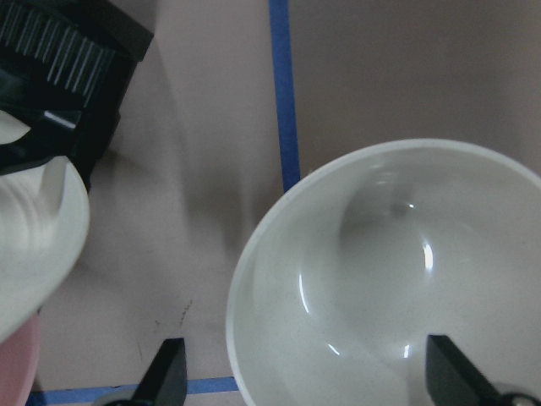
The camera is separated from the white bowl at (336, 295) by 229 mm.
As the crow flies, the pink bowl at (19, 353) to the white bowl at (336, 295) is 161 mm.
